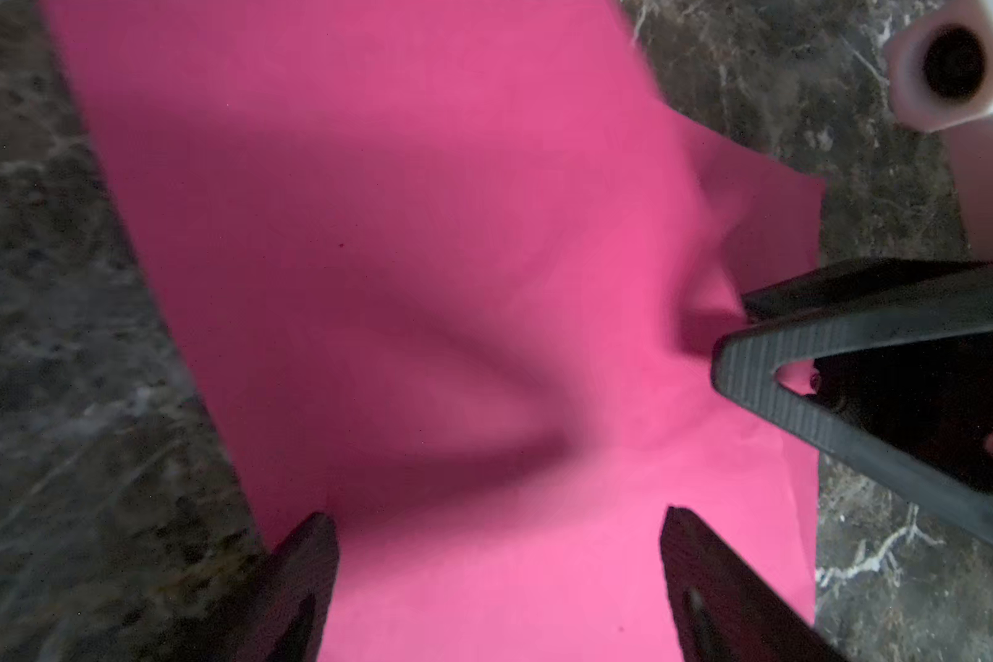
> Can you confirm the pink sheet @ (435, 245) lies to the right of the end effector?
no
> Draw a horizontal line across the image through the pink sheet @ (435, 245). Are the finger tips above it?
no
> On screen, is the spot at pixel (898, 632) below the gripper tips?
yes
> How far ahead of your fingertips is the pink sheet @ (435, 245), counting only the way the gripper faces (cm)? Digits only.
4.1
